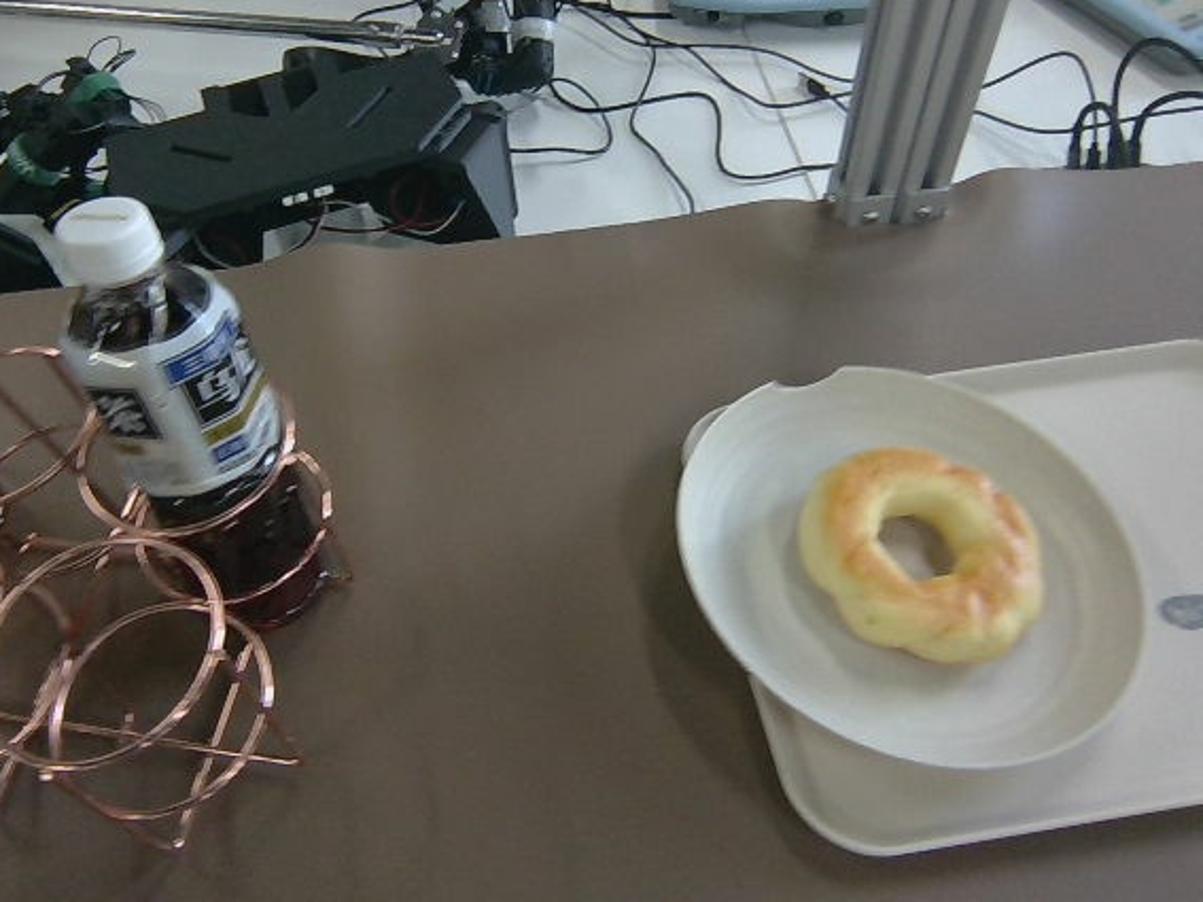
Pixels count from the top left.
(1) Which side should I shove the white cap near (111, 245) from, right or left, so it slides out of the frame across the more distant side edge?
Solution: Left
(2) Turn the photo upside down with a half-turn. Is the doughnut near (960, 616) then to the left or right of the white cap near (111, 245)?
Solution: Left
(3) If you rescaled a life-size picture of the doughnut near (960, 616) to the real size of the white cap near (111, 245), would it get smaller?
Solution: Yes
